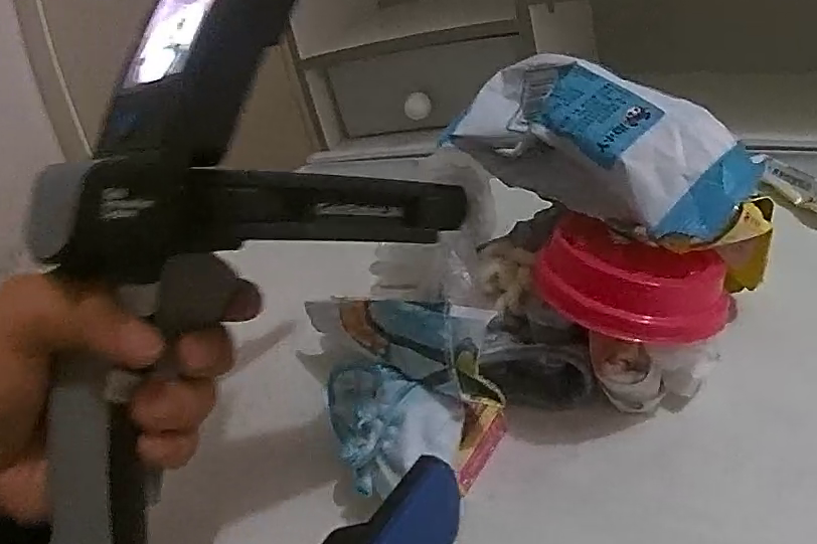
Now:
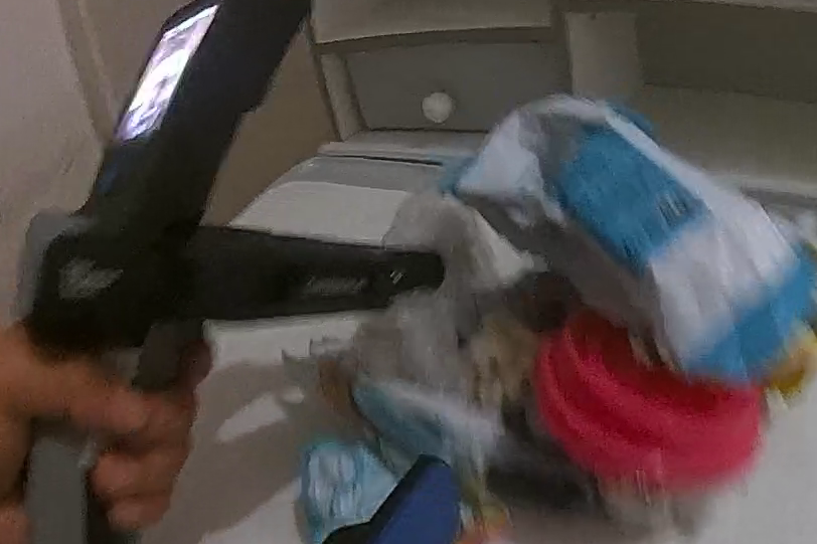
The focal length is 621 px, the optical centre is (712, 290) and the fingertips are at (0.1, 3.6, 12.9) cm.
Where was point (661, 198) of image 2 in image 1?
[625, 109]
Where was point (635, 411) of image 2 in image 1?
[619, 283]
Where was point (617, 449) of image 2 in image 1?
[607, 318]
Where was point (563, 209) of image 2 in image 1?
[547, 128]
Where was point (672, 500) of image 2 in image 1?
[659, 374]
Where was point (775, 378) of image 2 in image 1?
[735, 256]
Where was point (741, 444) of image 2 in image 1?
[713, 311]
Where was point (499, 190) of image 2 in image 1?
[490, 133]
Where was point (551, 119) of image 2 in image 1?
[530, 70]
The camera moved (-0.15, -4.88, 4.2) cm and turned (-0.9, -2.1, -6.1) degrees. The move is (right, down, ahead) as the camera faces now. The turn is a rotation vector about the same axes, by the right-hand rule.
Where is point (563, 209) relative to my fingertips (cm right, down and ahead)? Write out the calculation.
In image 1: (547, 128)
Lens distortion: too large to triangulate
Depth by eye ~ 19.7 cm
Right of the camera = (x - centre x) * depth / focal length = (563 - 712) * 19.7 / 621 = -4.7 cm
Down from the camera = (y - centre y) * depth / focal length = (209 - 290) * 19.7 / 621 = -2.6 cm
From the fingertips = (right, down, depth) - fingertips = (-4.7, -2.6, 19.7) - (0.1, 3.6, 12.9) = (-4.8, -6.2, 6.8) cm
Would the fingertips close on that exact spot? no
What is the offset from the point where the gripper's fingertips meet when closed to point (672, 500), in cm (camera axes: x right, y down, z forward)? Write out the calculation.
In image 1: (659, 374)
Lens distortion: small
Corrected for the turn = (659, 374) rotated by (0.9, 2.1, 6.1) degrees = (674, 359)
Parallax in y = 359 - 500 = -141 px
Pixels from centre = 359 - 290 = 69 px
Depth = (focal length * move down - pixels from centre * move ahead) / parallax = (621 * (-4.88) - 69 * 4.2) / (-141) = (-3030.48 - 289.8) / (-141) = -3320.28 / (-141) = 23.5 cm
Right of the camera ~ -1.6 cm
Down from the camera ~ 8.3 cm
From the fingertips = (right, down, depth) - fingertips = (-1.6, 8.3, 23.5) - (0.1, 3.6, 12.9) = (-1.7, 4.7, 10.6) cm
Would the fingertips close on that exact spot? no
